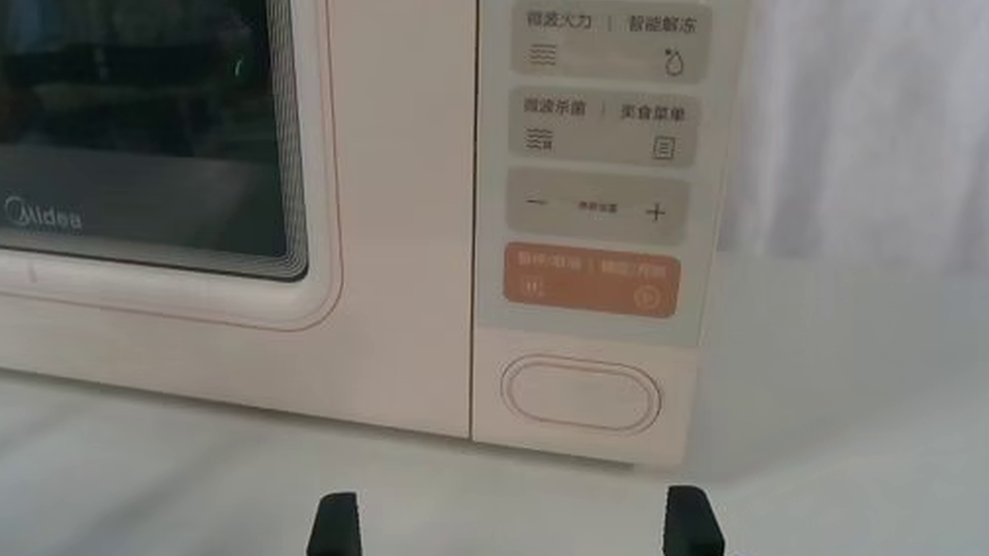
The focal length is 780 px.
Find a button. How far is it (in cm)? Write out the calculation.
Position in the image: (552, 389)
Endpoints: (502, 383), (658, 404)
Span in pixels = √((658 - 502)² + (404 - 383)²) = 157 px
Real span ≈ 5.5 cm
Depth = focal length × real span / span in pixels = 780 × 5.5 / 157 = 27.3 cm
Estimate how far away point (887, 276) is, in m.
0.475
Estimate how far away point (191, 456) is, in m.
0.305
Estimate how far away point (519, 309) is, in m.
0.267
